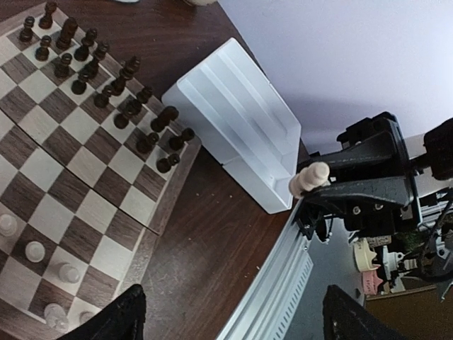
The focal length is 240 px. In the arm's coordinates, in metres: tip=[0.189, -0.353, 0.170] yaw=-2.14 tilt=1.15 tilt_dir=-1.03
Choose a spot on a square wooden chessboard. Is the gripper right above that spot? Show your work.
Square wooden chessboard: pixel (85, 196)
Spot straight below the gripper: (124, 292)
Offset right in the image ≈ -0.052 m
Offset up in the image ≈ 0.072 m
Image right, in the arm's axes = (cos(yaw), sin(yaw)) = (cos(-2.14), sin(-2.14)) = (-0.539, -0.842)
Image up, in the arm's axes = (-sin(yaw), cos(yaw)) = (0.842, -0.539)
Move = offset right × image right + offset up × image up = -0.052 × (-0.539, -0.842) + 0.072 × (0.842, -0.539) = (0.089, 0.005) m
Target = tip + move = (0.189, -0.353) + (0.089, 0.005) = (0.278, -0.348) m
Distance to move = √(0.089² + 0.005²) = 0.089 m
Lined up (within 0.02 m)? 0.089 ≥ 0.02, so no
